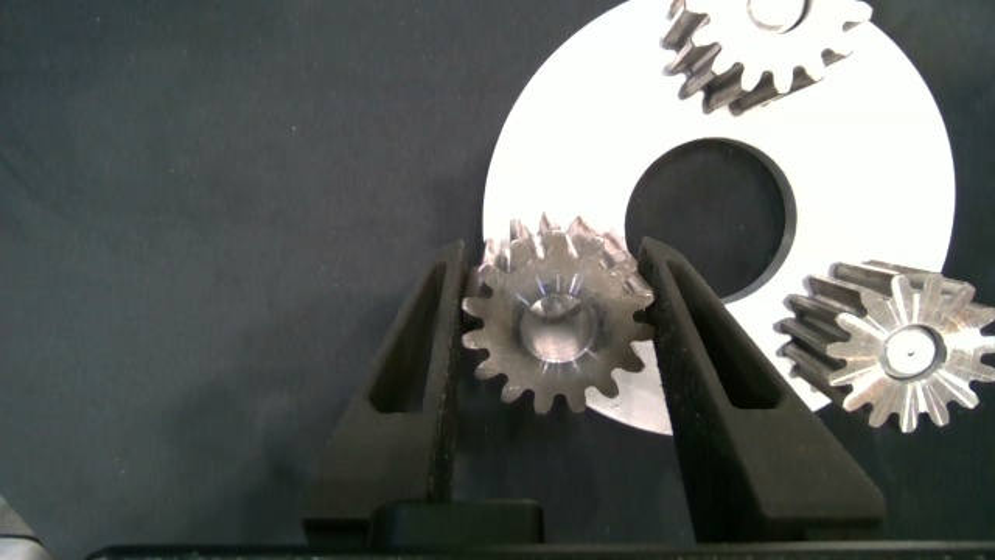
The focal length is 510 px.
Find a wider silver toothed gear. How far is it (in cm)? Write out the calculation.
Location: (886, 325)
Edge pixels: (872, 425), (903, 268)
Span in the image = √((903 − 872)² + (425 − 268)²) = 160 px
Actual span ≈ 3.9 cm
Distance from the camera = focal length × actual span ÷ span in the image = 510 × 3.9 ÷ 160 = 12.4 cm
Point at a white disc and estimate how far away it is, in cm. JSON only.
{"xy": [851, 134], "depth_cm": 14.2}
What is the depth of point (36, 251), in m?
0.182
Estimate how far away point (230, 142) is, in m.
0.168
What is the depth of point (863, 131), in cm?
14.1
